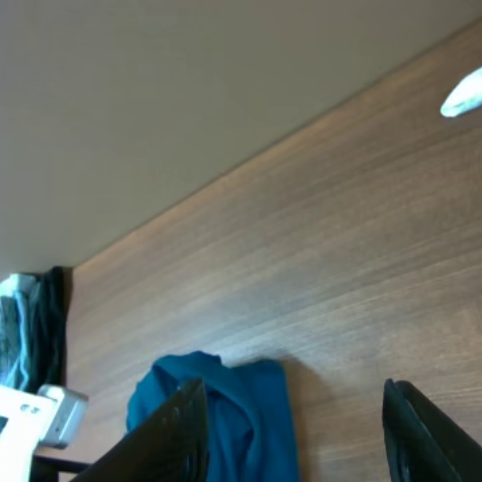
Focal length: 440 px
Gripper-to-blue cloth near x=251, y=427 alignment offset, please. (in m)
The end effector points straight at the blue cloth near x=251, y=427 after shifting 0.052 meters to the left and 0.257 meters down.
